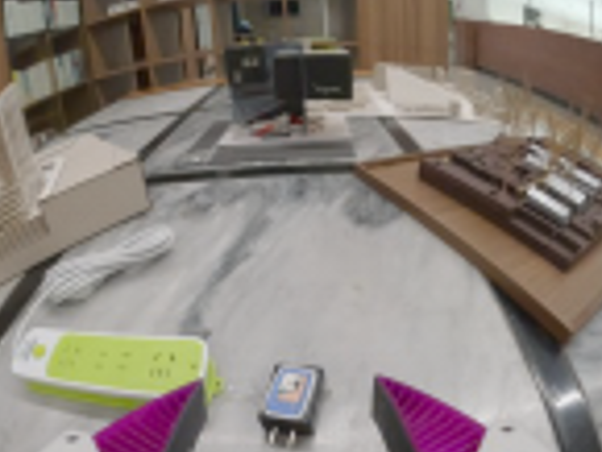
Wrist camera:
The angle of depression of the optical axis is 31°.
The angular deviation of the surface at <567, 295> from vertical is 90°.
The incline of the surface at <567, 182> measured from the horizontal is 0°.
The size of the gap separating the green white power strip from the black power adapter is 44 millimetres.
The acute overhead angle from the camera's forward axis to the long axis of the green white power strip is 90°.
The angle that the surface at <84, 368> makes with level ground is 2°.
